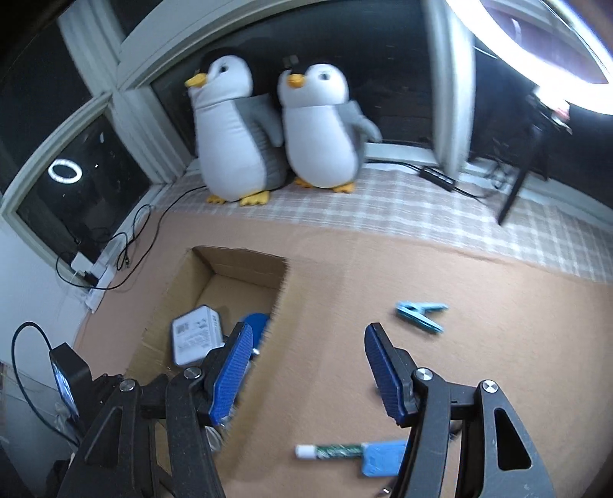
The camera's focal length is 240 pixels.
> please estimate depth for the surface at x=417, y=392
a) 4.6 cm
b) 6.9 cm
b
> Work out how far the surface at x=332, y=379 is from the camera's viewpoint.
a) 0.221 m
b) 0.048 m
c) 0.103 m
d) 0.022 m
a
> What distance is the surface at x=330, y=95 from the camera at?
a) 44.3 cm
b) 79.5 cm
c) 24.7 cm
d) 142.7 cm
c
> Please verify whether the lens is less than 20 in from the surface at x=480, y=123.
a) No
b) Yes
b
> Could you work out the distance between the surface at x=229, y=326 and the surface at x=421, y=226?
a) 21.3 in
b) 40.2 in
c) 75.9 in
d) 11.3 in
d
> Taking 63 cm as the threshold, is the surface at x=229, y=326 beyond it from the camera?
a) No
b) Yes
a
